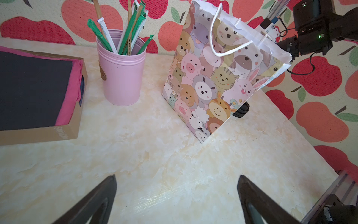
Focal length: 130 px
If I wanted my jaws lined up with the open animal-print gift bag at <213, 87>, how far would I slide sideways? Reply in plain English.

The lateral shift required before the jaws line up with the open animal-print gift bag at <213, 87> is 9.0 cm right.

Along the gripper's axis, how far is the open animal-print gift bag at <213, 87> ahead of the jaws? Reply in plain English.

Only counting the approach direction, the open animal-print gift bag at <213, 87> is forward of the fingertip plane by 21.9 cm.

